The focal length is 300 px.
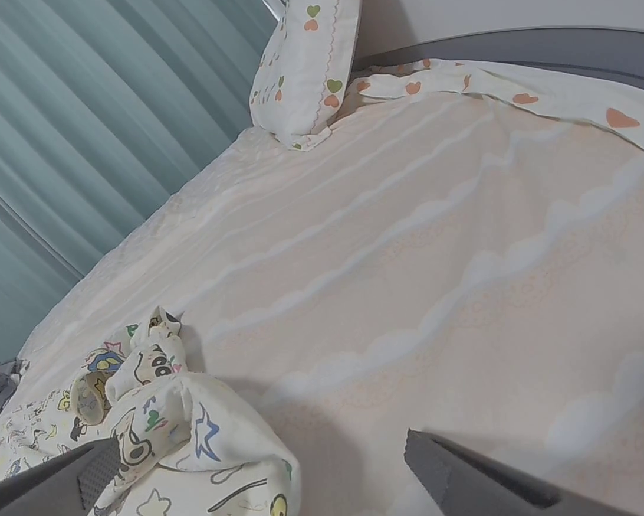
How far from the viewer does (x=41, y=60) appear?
909 millimetres

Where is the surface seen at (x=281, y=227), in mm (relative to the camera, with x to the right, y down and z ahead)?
(-40, -31, 305)

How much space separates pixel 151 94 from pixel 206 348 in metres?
1.439

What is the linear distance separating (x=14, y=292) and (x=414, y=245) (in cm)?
230.9

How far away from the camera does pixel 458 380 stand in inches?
4.39

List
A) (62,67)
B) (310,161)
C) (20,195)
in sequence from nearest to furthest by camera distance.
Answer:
1. (310,161)
2. (62,67)
3. (20,195)

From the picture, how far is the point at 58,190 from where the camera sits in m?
1.197

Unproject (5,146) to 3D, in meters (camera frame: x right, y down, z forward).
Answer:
(-1.564, -0.640, 0.995)

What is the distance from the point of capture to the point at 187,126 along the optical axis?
1.289 meters

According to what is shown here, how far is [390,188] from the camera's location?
25.6cm

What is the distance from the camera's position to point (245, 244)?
31.3 cm

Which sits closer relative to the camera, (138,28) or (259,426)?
(259,426)

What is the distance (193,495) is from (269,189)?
36.4 centimetres

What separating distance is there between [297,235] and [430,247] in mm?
130

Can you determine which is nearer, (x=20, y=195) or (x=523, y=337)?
(x=523, y=337)

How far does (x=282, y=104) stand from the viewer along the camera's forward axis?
1.599 ft

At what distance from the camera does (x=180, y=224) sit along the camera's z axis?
575mm

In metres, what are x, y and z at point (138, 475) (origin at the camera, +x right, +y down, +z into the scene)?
(-0.095, 0.118, 0.120)

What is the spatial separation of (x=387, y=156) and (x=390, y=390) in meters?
0.243

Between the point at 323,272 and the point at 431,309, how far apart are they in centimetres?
8.8

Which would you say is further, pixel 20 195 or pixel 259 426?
pixel 20 195

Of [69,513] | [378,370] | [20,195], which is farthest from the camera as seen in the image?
[20,195]

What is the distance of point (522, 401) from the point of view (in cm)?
9.3
